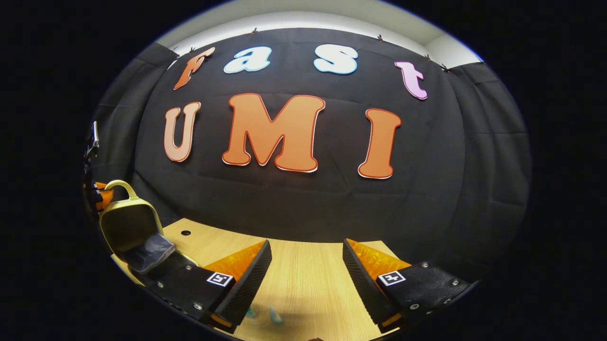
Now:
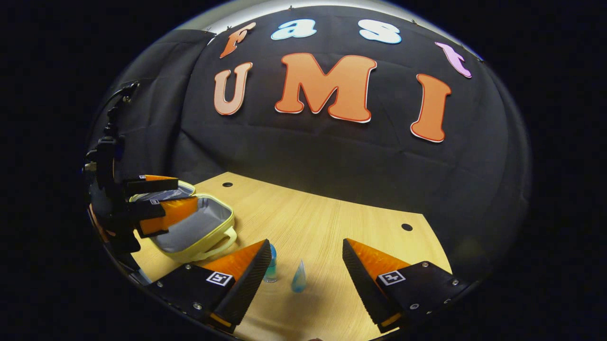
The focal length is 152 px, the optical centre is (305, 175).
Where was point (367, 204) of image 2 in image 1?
[324, 243]
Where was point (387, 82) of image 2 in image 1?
[335, 123]
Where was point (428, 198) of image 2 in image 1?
[384, 227]
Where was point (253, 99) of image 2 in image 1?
[201, 146]
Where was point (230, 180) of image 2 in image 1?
[187, 228]
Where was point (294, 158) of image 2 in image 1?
[245, 208]
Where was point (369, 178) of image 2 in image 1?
[322, 221]
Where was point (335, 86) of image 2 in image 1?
[281, 135]
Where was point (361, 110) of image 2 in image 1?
[307, 159]
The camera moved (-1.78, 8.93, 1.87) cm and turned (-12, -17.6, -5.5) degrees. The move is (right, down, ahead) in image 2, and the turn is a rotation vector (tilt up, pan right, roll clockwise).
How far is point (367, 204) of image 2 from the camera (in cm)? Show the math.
In image 1: (324, 243)
Lens distortion: too large to triangulate
Depth by eye ≈ 62.7 cm
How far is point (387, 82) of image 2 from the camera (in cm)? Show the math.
In image 1: (335, 123)
Lens distortion: too large to triangulate
Depth by eye ≈ 37.5 cm
